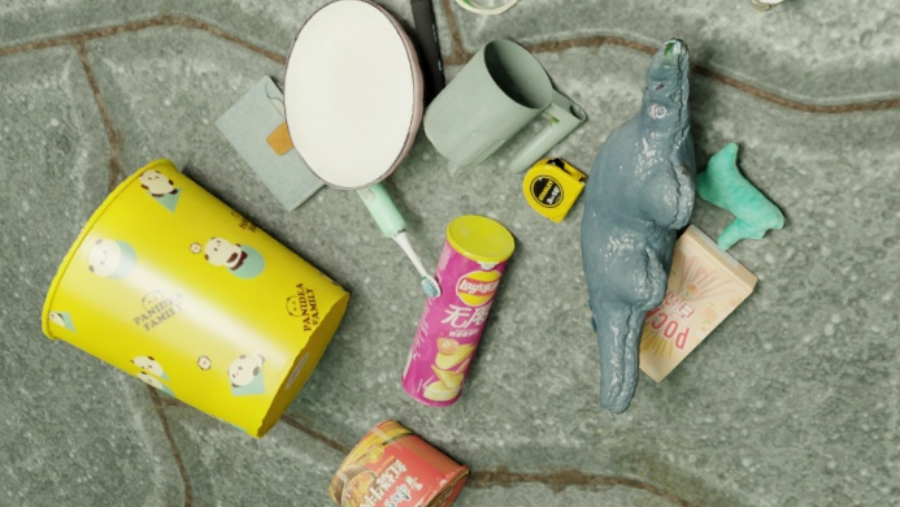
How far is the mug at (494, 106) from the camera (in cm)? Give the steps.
Edges: (446, 160), (546, 70)
Actual span across the line of sight: about 12.9 cm
Apparent span = sqrt((546 - 446)^2 + (160 - 70)^2) = 135 px
Focal length: about 1190 px
Distance = focal length * actual span / apparent span = 1190 * 12.9 / 135 = 113.7 cm
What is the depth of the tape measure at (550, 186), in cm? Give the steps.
Edges: (568, 162), (536, 211)
Actual span across the line of sight: about 5.8 cm
Apparent span = sqrt((568 - 536)^2 + (211 - 162)^2) = 59 px
Distance = focal length * actual span / apparent span = 1190 * 5.8 / 59 = 117.0 cm
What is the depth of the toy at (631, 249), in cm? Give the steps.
Edges: (676, 39), (612, 413)
Actual span across the line of sight: about 34.5 cm
Apparent span = sqrt((676 - 612)^2 + (413 - 39)^2) = 379 px
Distance = focal length * actual span / apparent span = 1190 * 34.5 / 379 = 108.3 cm
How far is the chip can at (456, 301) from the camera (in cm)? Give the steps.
Edges: (490, 217), (420, 402)
Actual span across the line of sight: about 20.8 cm
Apparent span = sqrt((490 - 420)^2 + (402 - 217)^2) = 198 px
Distance = focal length * actual span / apparent span = 1190 * 20.8 / 198 = 125.0 cm
